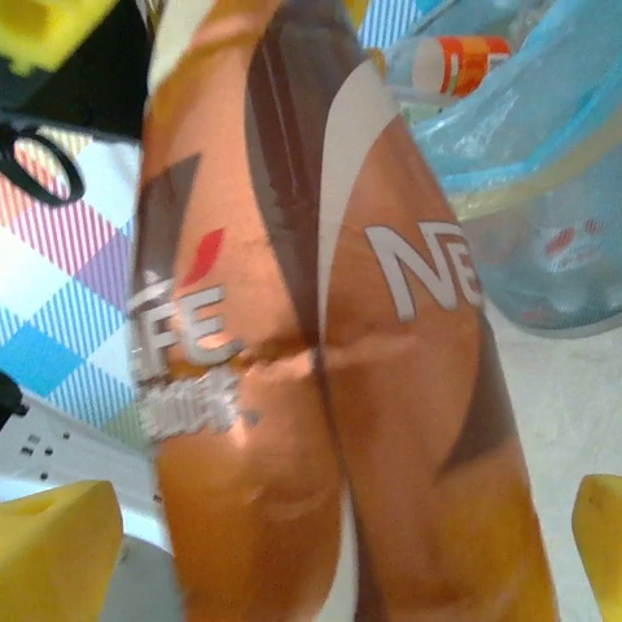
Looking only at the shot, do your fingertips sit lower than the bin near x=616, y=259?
yes

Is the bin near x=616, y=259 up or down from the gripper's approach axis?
down

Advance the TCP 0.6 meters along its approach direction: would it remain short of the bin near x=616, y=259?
no

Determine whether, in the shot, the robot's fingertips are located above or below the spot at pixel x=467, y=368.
below

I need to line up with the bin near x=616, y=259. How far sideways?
right 0.238 meters

